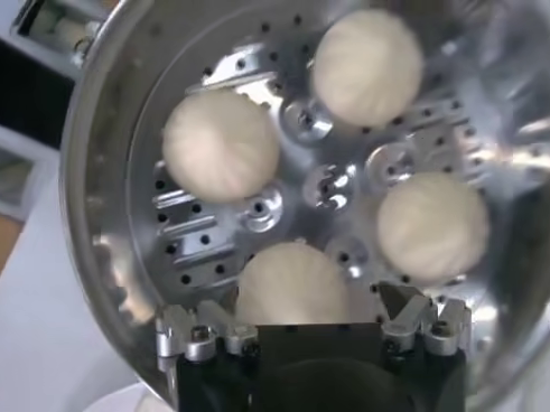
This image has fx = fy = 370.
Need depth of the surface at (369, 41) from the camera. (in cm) roughly 23.1 cm
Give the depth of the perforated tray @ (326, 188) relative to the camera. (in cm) roughly 26.4 cm
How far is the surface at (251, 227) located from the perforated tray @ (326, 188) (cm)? roughly 6.0 cm
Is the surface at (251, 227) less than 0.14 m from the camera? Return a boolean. false
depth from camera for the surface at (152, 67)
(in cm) roughly 24.3 cm
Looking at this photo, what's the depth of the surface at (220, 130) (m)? roughly 0.221 m
